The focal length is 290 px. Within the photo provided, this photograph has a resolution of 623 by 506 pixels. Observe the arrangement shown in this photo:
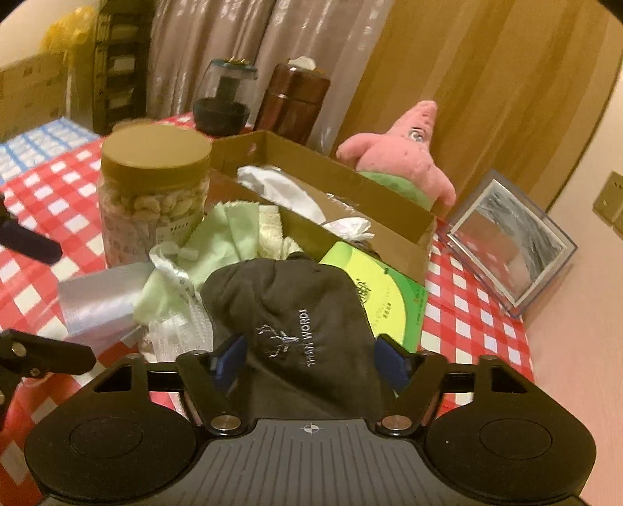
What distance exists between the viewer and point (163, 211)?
0.615 ft

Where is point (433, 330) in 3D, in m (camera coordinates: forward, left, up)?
(0.331, -0.151, -0.075)

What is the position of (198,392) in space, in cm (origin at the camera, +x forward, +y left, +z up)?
(6.7, 2.9, -3.2)

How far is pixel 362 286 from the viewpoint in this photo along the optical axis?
21.4 cm

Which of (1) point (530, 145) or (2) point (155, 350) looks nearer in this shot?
(2) point (155, 350)

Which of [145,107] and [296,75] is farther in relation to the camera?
[145,107]

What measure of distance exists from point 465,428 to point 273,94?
0.545m

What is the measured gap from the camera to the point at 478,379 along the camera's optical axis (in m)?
0.070

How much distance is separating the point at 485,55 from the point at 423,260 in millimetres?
460

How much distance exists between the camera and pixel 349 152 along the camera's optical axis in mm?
473

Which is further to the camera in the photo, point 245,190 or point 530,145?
point 530,145

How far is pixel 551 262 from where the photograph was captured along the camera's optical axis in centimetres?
35.9

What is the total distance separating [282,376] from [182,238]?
0.135m

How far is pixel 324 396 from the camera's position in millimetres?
148

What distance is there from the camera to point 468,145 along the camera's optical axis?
49.6cm

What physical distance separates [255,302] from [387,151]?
0.390m

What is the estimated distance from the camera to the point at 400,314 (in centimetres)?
20.6

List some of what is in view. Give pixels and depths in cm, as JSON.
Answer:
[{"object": "white pouch", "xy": [97, 303], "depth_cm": 16.1}, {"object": "green cloth", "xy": [230, 237], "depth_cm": 21.6}, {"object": "dark cap", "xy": [295, 330], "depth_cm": 15.7}, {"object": "box", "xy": [390, 229], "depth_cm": 47.6}]
